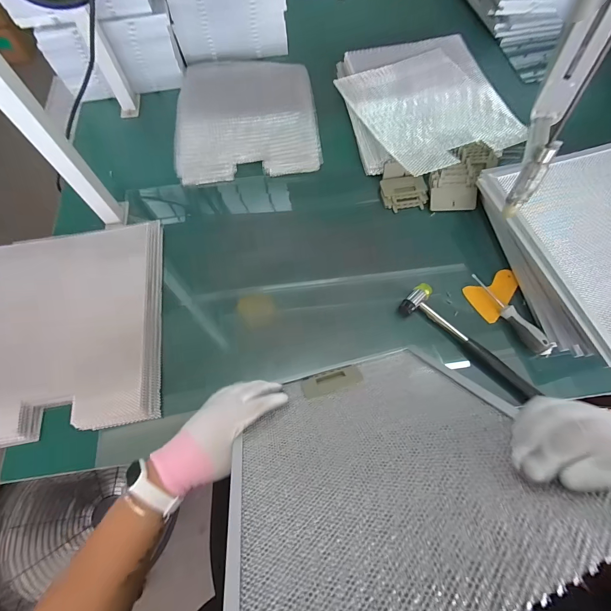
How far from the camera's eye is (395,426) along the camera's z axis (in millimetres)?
339

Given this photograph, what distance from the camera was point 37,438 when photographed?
0.46m

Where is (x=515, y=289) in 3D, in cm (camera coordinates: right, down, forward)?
(35.6, -2.7, 53.7)

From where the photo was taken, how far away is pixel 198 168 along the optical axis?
629 millimetres

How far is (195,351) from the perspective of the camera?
1.01 metres

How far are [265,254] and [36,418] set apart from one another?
70.2 cm

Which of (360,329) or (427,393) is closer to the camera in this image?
(427,393)

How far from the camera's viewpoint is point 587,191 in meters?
0.55

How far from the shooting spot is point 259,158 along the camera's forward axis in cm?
63.7

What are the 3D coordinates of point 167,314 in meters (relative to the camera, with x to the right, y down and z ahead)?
(-0.412, 0.028, 0.947)

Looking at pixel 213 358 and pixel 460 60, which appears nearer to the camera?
pixel 460 60

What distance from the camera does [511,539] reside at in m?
0.20

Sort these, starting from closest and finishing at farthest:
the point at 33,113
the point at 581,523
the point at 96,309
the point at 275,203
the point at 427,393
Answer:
1. the point at 581,523
2. the point at 427,393
3. the point at 33,113
4. the point at 96,309
5. the point at 275,203

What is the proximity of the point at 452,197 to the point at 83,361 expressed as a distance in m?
0.73

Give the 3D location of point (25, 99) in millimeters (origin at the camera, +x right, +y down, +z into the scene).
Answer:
(-349, -258, 396)

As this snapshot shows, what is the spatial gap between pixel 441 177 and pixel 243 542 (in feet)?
2.07

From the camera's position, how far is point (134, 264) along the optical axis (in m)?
0.61

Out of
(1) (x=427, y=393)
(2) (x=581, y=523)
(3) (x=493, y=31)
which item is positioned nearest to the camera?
(2) (x=581, y=523)

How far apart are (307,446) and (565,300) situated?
0.41 metres

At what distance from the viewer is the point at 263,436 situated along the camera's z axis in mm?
379

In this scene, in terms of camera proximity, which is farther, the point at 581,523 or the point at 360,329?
the point at 360,329

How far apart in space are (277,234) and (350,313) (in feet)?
1.35

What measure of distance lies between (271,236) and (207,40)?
493 mm
